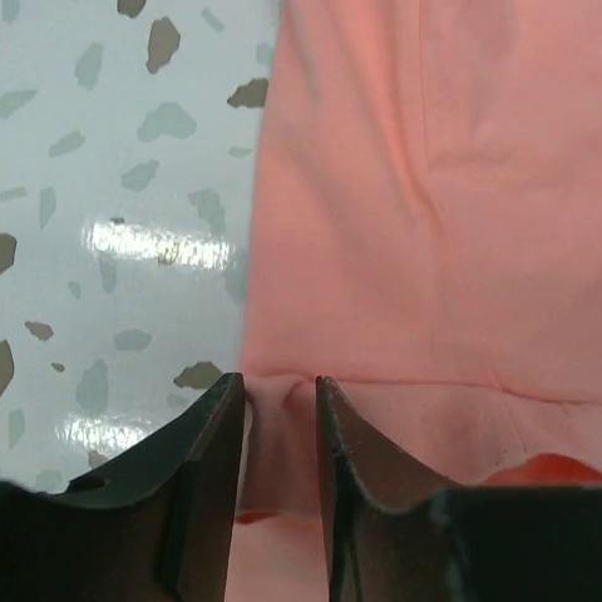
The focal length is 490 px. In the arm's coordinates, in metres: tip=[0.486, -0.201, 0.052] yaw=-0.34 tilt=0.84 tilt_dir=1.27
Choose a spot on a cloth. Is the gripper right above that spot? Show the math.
Cloth: at (474, 251)
Spot straight below the gripper: (282, 378)
Gap right in the picture ≈ 0.066 m
Gap up in the picture ≈ 0.044 m
Picture right, in the arm's axes = (cos(yaw), sin(yaw)) = (cos(-0.34), sin(-0.34)) = (0.943, -0.333)
Picture up, in the arm's axes = (-sin(yaw), cos(yaw)) = (0.333, 0.943)
Move = gap right * picture right + gap up * picture up = 0.066 * (0.943, -0.333) + 0.044 * (0.333, 0.943) = (0.077, 0.020) m
Target = tip + move = (0.486, -0.201) + (0.077, 0.020) = (0.563, -0.181) m
Length of the move = sqrt(0.077^2 + 0.020^2) = 0.080 m
Lined up (within 0.02 m)? 0.080 >= 0.02, so no
